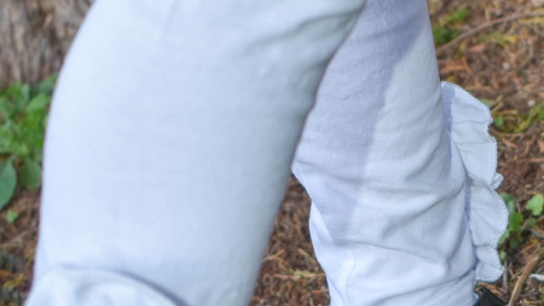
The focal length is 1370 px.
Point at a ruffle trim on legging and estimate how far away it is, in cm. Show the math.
Pixel: (477, 175)
Edges: (462, 89), (495, 279)
Apparent size = √((495 - 462)² + (279 - 89)²) = 193 px
Actual size ≈ 8.9 cm
Distance = focal length × actual size / apparent size = 1370 × 8.9 / 193 = 63.2 cm
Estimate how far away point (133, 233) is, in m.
0.433
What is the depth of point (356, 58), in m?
0.553
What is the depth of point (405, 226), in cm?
58.8
